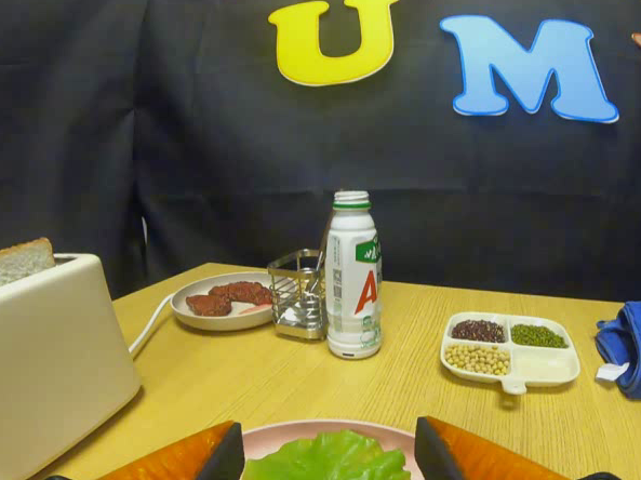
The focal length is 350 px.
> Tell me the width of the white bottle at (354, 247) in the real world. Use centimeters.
I'd put it at 5.5 cm.
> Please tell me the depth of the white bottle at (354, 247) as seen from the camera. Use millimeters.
About 350 mm from the camera.
